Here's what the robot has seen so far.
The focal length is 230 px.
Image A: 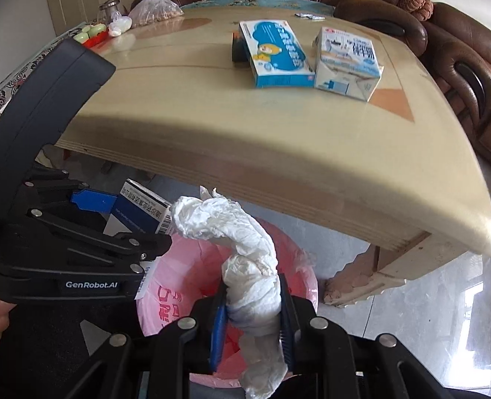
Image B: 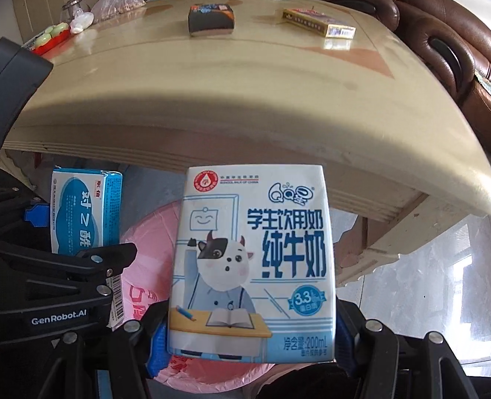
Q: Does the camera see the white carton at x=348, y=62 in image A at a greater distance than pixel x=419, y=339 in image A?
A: no
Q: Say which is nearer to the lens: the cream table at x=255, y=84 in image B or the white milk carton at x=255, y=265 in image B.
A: white milk carton
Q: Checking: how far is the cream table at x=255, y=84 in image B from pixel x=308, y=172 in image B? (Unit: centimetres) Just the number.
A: 8.4
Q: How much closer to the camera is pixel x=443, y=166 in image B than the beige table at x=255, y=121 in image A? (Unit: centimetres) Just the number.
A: 6.7
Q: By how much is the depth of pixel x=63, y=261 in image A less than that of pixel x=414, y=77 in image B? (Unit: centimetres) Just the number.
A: 12.8
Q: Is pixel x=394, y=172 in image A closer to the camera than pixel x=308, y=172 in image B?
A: no
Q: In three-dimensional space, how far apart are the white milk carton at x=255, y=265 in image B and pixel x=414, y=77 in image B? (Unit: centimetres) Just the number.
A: 30.3
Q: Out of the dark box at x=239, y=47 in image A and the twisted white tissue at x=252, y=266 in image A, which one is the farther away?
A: dark box
